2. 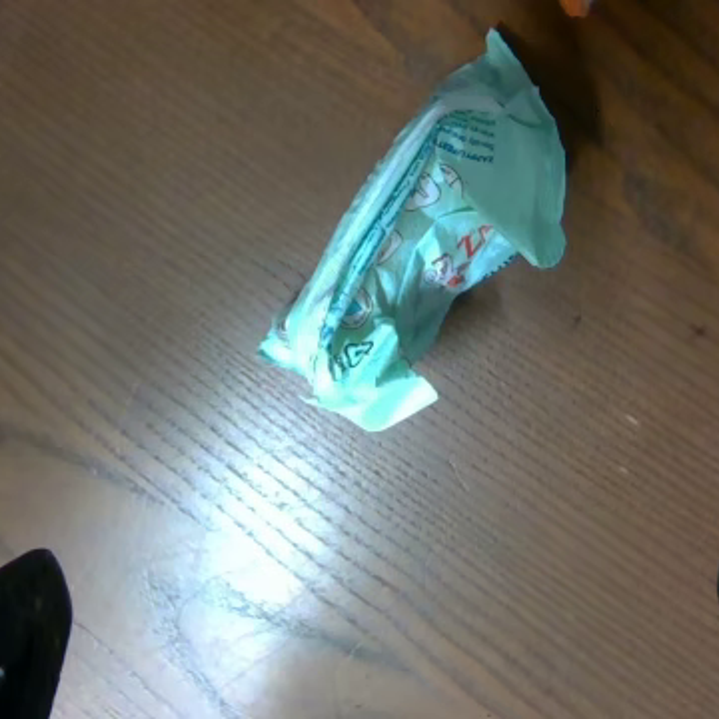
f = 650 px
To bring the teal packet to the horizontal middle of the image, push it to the left.
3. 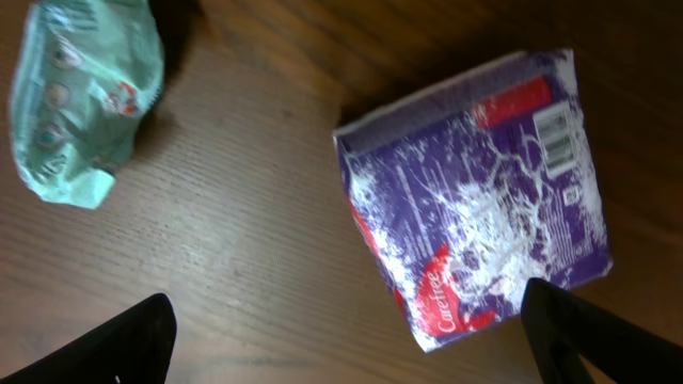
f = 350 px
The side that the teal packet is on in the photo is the left.
